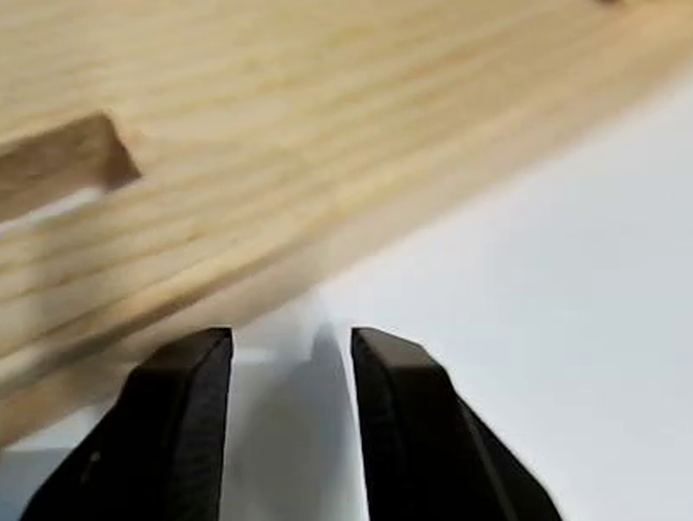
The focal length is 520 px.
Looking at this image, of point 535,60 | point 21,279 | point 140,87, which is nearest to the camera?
point 21,279

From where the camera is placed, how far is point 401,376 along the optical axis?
76 millimetres

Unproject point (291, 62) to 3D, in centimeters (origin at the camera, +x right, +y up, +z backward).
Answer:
(-1.2, 4.2, -11.7)

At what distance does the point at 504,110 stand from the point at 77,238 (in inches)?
3.77

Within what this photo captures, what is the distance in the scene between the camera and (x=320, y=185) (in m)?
0.10

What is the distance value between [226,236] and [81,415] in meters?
0.05

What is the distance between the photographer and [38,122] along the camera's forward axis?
3.80 inches

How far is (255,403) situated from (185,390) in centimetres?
4.0

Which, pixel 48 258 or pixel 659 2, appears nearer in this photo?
pixel 48 258

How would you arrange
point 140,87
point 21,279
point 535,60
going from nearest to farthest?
1. point 21,279
2. point 140,87
3. point 535,60

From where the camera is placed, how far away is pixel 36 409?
0.283 ft

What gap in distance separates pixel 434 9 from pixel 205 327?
9.3 centimetres

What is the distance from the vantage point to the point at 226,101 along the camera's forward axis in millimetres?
108

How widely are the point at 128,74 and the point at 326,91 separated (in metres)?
0.04

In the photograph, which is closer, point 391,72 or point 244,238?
point 244,238

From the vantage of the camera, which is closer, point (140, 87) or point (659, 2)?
point (140, 87)

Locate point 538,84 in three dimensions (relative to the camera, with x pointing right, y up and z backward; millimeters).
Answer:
(45, 41, -132)

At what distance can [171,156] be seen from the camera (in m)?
0.10

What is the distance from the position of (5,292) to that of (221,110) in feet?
0.17

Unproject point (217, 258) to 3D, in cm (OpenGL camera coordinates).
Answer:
(-2.4, 0.0, -9.3)

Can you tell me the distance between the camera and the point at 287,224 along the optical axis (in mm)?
99

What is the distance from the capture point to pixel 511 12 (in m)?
0.14

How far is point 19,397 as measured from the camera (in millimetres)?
81
